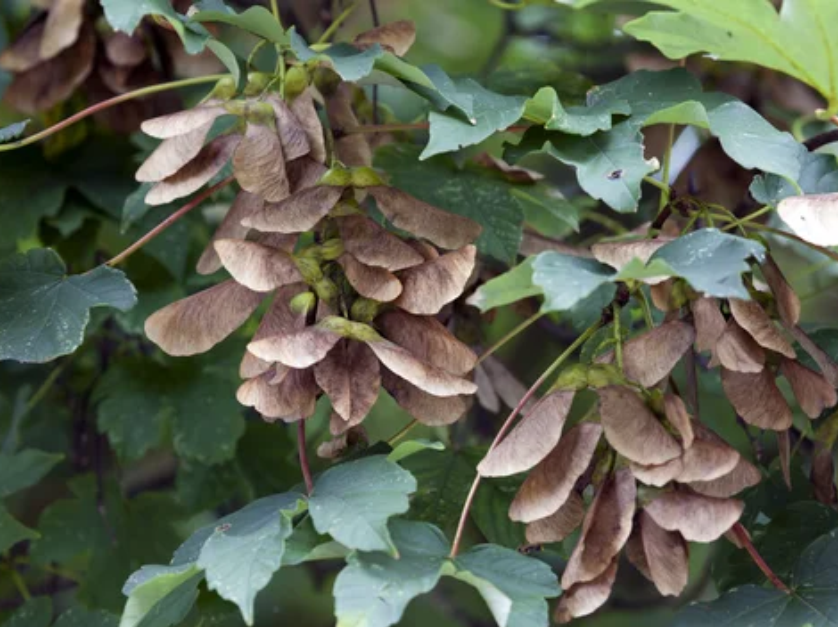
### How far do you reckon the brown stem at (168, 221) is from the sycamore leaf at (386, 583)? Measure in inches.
5.5 inches

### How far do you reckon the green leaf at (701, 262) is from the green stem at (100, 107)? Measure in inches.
7.5 inches

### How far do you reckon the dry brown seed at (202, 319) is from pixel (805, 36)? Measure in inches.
7.3 inches

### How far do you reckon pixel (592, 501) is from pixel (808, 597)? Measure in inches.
2.6 inches

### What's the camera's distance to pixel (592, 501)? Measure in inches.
18.6 inches

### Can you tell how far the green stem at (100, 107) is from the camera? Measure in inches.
20.7 inches

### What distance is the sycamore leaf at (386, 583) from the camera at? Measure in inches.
17.8 inches

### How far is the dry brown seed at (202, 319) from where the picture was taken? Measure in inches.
19.8 inches

